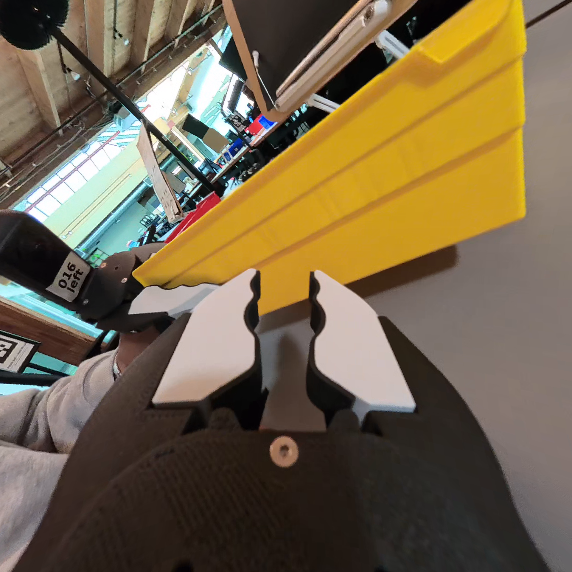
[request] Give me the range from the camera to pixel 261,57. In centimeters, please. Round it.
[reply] 42 cm or so.
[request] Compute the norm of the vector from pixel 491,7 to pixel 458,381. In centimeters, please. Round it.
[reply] About 16 cm, straight-line.
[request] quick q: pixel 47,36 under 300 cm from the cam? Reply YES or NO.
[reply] YES
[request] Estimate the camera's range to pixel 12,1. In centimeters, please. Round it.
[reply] Looks like 110 cm.
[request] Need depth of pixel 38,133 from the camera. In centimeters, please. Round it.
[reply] It's 472 cm away.
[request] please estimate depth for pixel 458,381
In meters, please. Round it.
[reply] 0.13 m or so.
